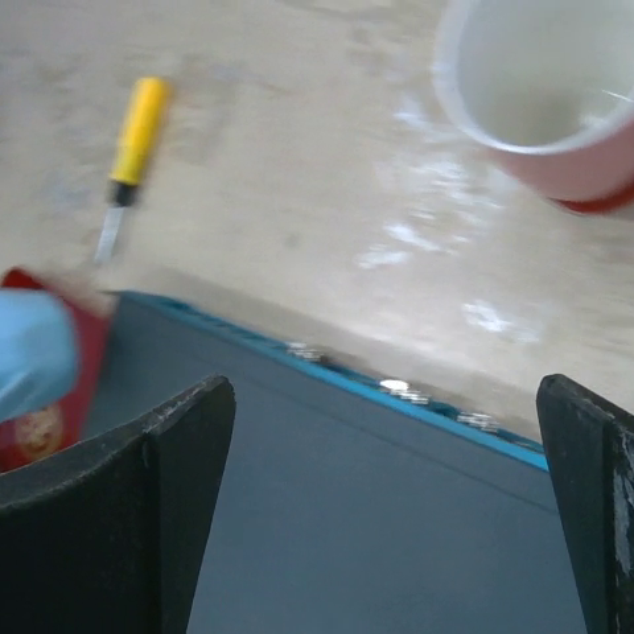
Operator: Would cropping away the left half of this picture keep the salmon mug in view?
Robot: yes
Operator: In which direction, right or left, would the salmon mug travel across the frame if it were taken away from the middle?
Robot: right
